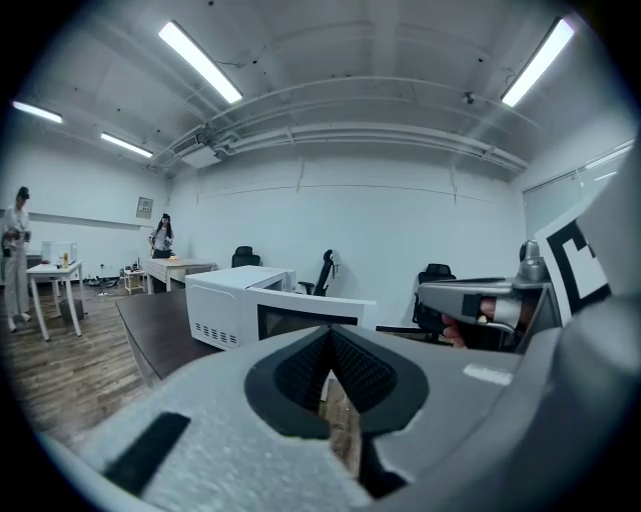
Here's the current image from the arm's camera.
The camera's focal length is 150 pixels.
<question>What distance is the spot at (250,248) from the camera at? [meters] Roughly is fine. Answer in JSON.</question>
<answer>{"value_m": 2.3}</answer>
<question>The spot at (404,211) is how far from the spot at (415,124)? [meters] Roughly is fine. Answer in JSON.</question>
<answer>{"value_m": 1.3}</answer>
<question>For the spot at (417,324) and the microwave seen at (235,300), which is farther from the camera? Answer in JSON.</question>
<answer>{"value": "spot at (417,324)"}</answer>
